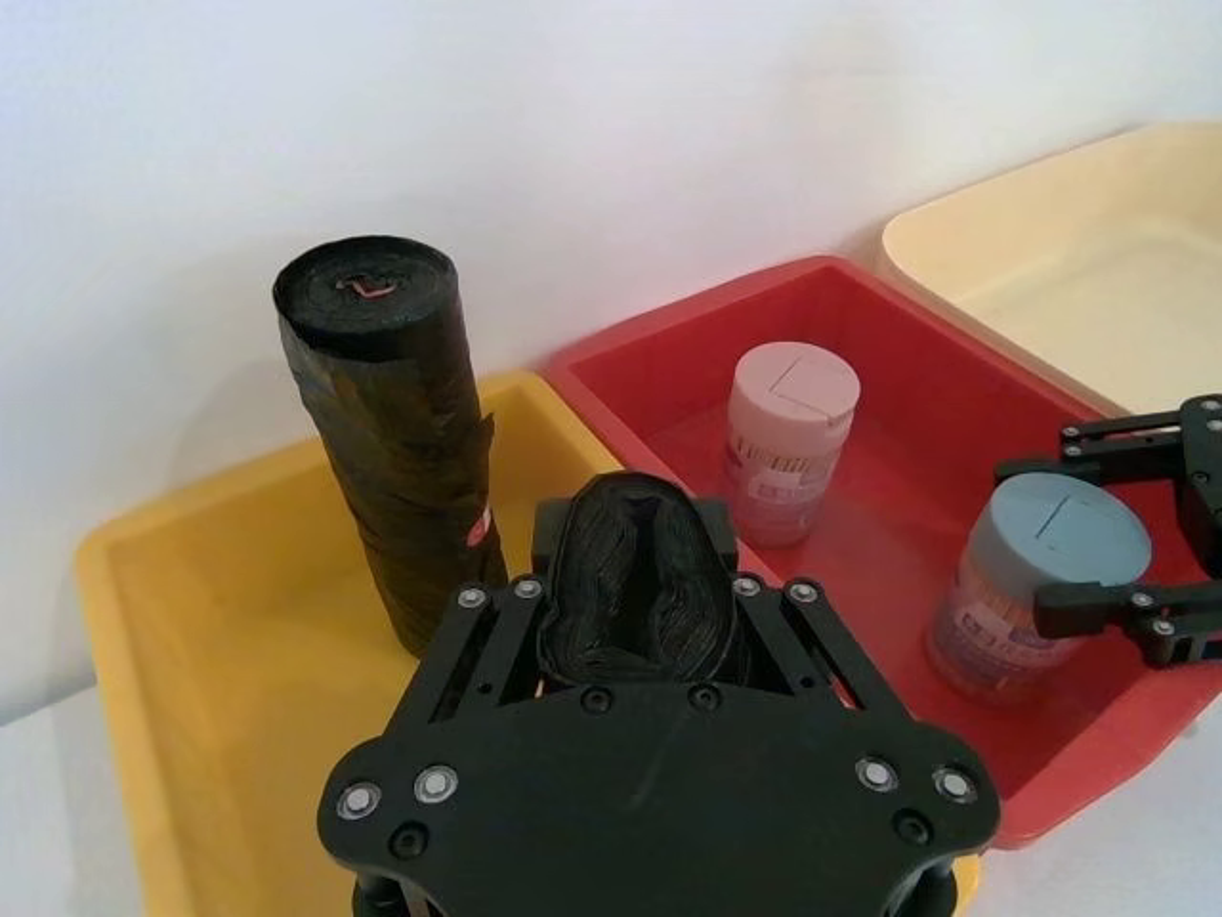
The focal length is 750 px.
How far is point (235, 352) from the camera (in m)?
0.248
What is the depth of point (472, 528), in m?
0.248
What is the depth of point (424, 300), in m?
0.193
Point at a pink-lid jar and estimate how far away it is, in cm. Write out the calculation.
Pixel: (795, 392)
Opposite edges: (728, 429), (837, 460)
Span in pixels = √((837 − 728)² + (460 − 429)²) = 113 px
Real span ≈ 4.6 cm
Depth = focal length × real span / span in pixels = 750 × 4.6 / 113 = 30.5 cm
